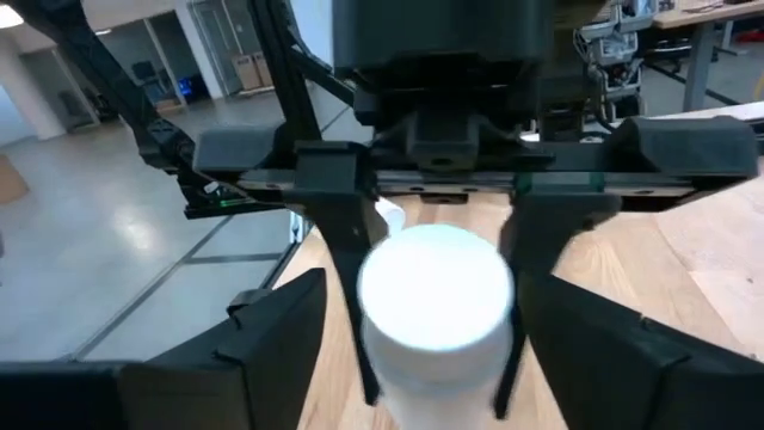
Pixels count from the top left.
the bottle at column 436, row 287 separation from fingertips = 1.6 cm
